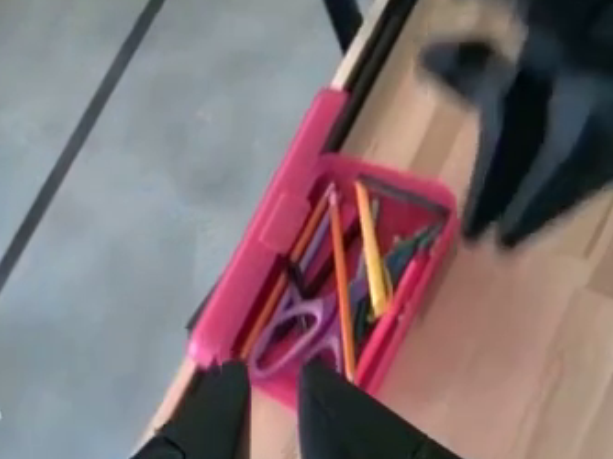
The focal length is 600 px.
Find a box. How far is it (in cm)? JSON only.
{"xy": [281, 230], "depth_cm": 39.4}
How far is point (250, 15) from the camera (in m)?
1.83
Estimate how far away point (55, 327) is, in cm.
174.5
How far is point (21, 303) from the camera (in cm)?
183.7
